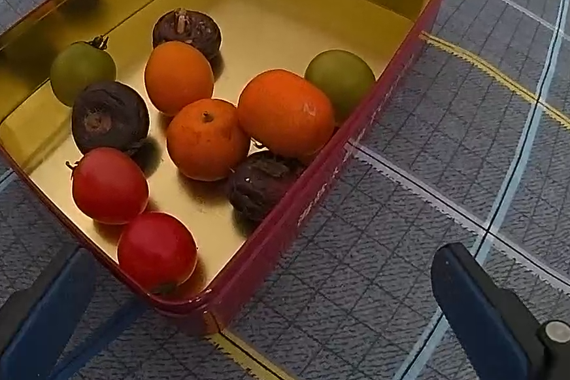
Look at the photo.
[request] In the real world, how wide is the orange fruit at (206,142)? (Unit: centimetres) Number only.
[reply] 3.4
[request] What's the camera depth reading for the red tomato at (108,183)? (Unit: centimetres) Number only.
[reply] 15.6
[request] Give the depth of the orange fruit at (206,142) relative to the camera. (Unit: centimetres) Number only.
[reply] 16.8
